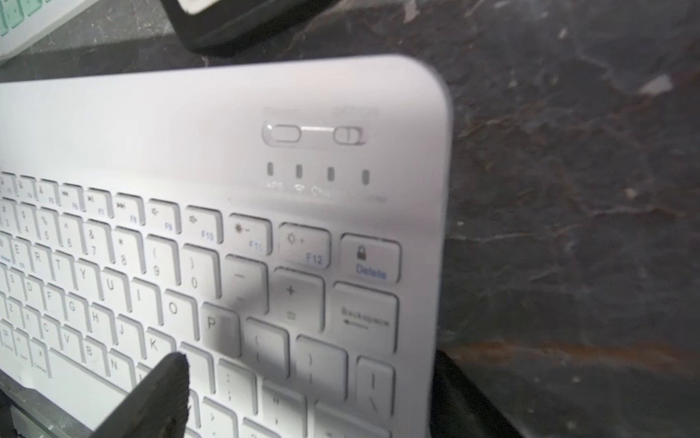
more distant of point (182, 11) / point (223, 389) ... point (223, 389)
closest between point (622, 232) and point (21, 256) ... point (622, 232)
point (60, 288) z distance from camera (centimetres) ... 14.3
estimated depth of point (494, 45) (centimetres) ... 8.4
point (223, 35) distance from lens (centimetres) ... 9.2
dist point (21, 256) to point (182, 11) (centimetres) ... 14.8
